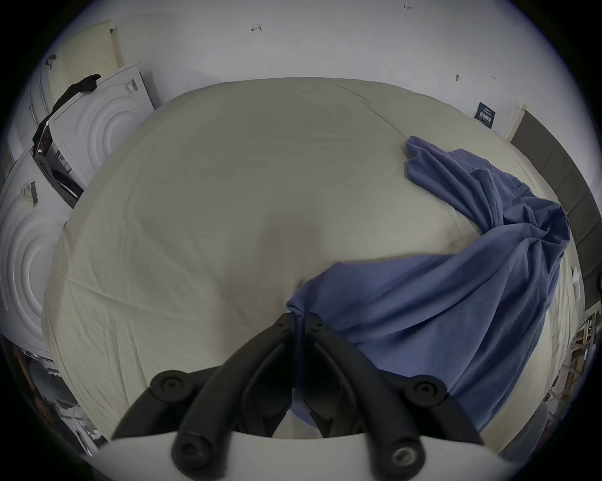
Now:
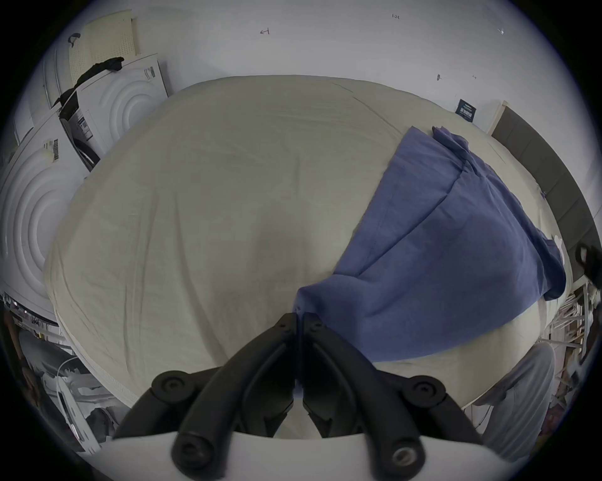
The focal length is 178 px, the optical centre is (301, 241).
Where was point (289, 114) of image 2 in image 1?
[269, 161]
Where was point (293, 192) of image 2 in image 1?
hidden
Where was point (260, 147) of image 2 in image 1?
[214, 261]
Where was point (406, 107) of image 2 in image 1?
[432, 122]
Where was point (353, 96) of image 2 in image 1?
[367, 110]
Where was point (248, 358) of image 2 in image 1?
on the gripper
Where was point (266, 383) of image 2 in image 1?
on the gripper
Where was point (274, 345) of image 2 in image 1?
on the gripper
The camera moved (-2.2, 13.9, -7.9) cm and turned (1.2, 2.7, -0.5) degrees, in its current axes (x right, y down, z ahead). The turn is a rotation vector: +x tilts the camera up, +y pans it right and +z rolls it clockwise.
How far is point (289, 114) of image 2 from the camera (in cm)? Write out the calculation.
Match in image 1: (269, 161)
Lens distortion: too large to triangulate
Depth by eye ≈ 26.4 cm
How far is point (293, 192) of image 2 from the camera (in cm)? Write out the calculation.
Match in image 1: hidden, so can't triangulate
Depth by eye ≈ 16.4 cm
